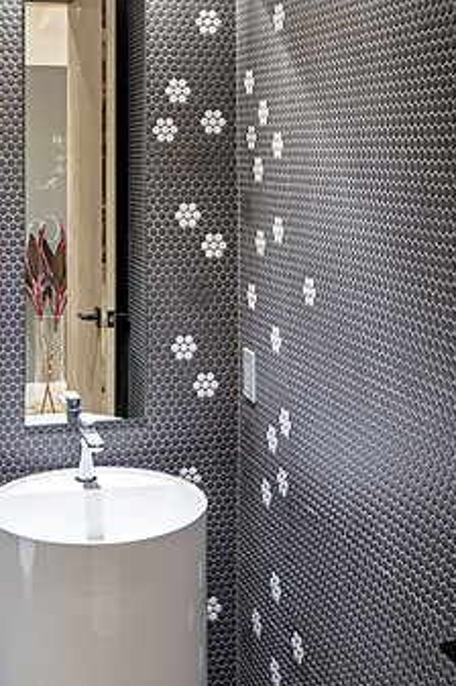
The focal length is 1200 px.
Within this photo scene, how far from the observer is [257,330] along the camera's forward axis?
2.68 m

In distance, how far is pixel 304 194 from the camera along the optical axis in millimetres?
2337

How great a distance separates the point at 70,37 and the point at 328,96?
2.48ft

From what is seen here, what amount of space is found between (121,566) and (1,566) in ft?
0.88

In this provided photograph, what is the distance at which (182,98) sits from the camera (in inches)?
110

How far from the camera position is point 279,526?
2517mm

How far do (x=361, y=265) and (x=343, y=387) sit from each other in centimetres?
23

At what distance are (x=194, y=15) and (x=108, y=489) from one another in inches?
42.2

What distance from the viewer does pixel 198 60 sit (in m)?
2.79

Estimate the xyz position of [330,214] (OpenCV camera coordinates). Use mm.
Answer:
(180, -222, 2180)

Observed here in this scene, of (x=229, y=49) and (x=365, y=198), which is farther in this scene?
(x=229, y=49)

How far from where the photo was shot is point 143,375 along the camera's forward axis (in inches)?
110

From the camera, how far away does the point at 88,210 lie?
8.97 feet

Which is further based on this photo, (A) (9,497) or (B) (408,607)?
(A) (9,497)

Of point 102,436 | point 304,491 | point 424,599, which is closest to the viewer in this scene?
point 424,599

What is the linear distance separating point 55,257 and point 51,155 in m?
0.22

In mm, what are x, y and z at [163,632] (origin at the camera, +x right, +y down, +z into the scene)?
(-120, 545, 2222)

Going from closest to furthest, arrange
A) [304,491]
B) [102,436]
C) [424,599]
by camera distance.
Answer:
[424,599] < [304,491] < [102,436]

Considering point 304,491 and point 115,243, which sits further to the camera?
point 115,243

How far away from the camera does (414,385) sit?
1.80m

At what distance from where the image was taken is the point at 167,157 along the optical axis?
278 centimetres

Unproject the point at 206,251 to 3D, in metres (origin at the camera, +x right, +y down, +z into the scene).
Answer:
(-0.05, -0.21, 2.81)

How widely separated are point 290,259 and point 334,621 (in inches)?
28.5
